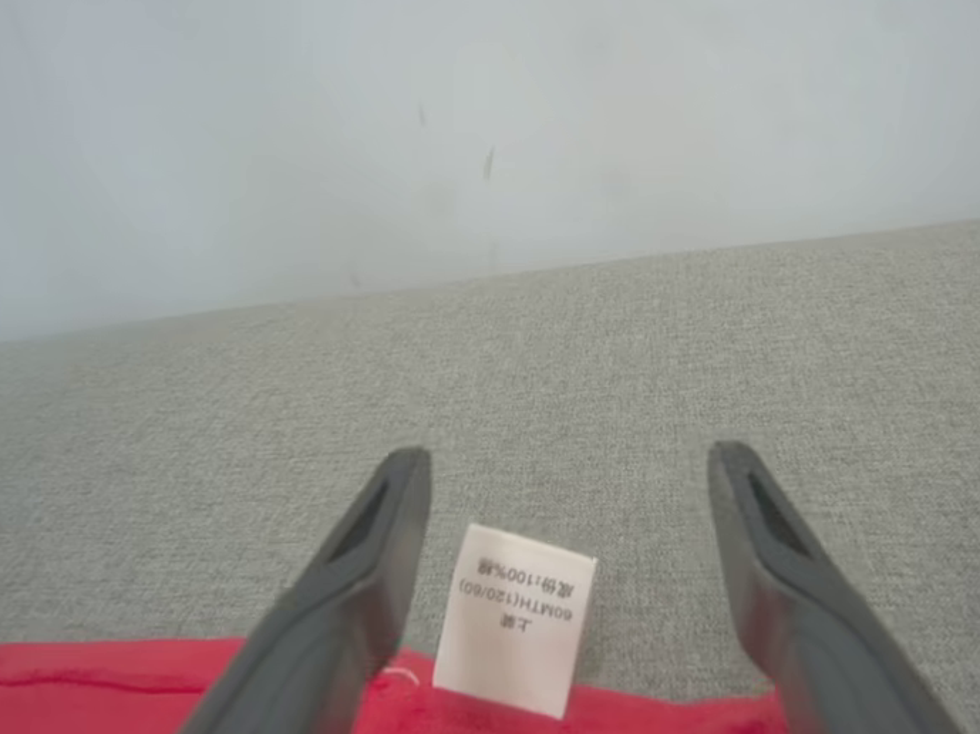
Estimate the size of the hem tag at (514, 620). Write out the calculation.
Actual size ≈ 3.1 cm
Edge pixels: (495, 701), (534, 539)
Size in the image = √((534 − 495)² + (701 − 539)²) = 167 px
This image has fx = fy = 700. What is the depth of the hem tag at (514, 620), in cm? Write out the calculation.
Depth = focal length × actual size ÷ size in the image = 700 × 3.1 ÷ 167 = 13.0 cm
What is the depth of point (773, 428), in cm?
18.4
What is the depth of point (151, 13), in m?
0.364
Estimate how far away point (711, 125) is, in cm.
37.1
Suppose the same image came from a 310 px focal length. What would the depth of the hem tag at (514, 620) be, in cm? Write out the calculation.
Depth = focal length × actual size ÷ size in the image = 310 × 3.1 ÷ 167 = 5.8 cm
